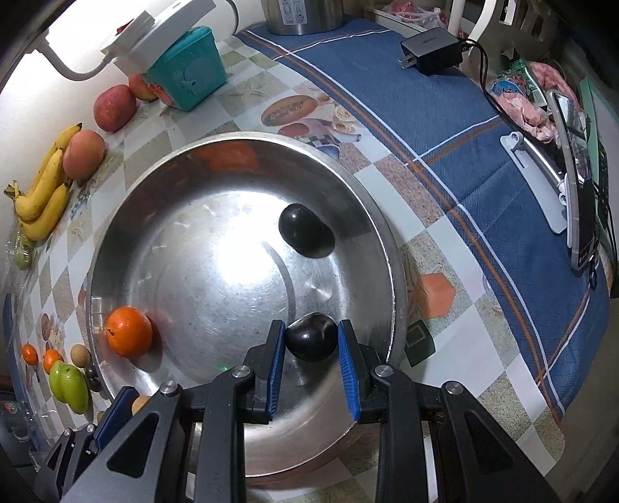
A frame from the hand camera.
(1) How long is it, the dark plum? Use cm.
Solution: 4.0 centimeters
(2) Could you estimate how far the dark plum is from the camera? Use cm.
Solution: 13.3 centimeters
(3) The dark plum at column 300, row 228 from the steel basin at column 371, row 201, distance? Use cm.
Solution: 4.2 centimeters
